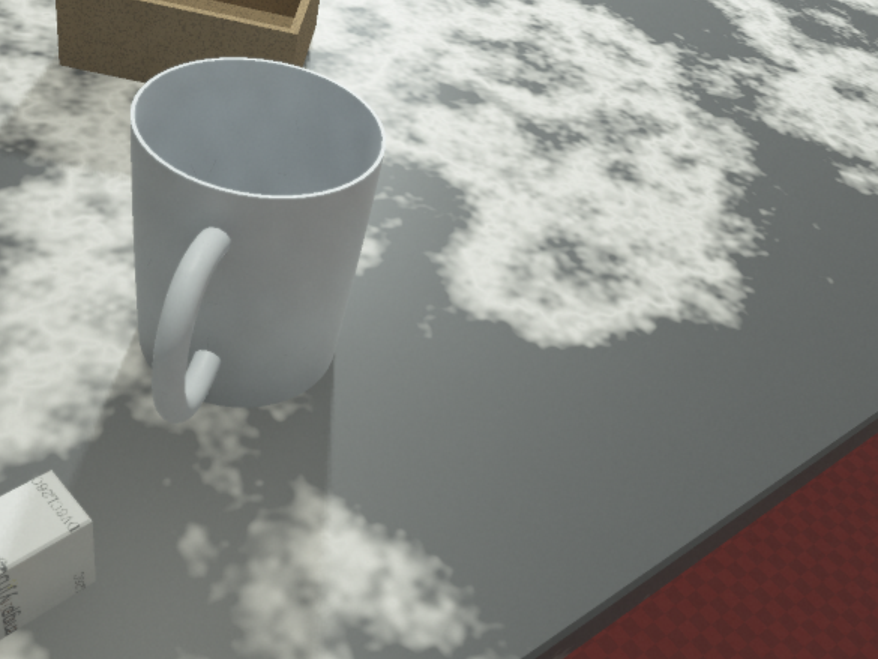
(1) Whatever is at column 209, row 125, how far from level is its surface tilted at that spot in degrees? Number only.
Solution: 89
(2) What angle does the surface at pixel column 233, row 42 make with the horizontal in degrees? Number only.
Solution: 90
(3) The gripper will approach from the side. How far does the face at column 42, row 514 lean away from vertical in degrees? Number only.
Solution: 90
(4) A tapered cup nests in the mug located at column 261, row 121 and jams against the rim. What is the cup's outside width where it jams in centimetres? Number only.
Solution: 8.1
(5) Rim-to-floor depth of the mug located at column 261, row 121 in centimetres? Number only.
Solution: 9.2
